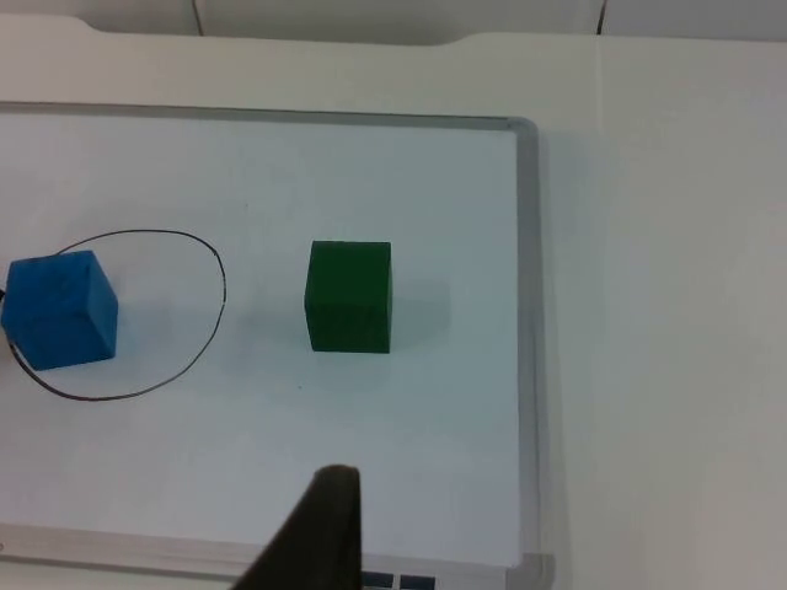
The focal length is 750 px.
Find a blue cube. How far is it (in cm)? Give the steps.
Pixel: (58, 318)
Endpoints: (51, 255), (66, 365)
Size in pixels = sqrt((66 - 51)^2 + (365 - 255)^2) = 111 px
True size ≈ 6.7 cm
Depth = focal length * true size / size in pixels = 750 * 6.7 / 111 = 45.3 cm
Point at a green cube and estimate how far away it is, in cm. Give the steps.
Pixel: (348, 283)
Endpoints: (347, 351), (349, 243)
Size in pixels = sqrt((349 - 347)^2 + (351 - 243)^2) = 108 px
True size ≈ 6.7 cm
Depth = focal length * true size / size in pixels = 750 * 6.7 / 108 = 46.5 cm
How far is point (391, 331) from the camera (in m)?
0.478
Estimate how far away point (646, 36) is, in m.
0.713
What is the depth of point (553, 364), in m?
0.461
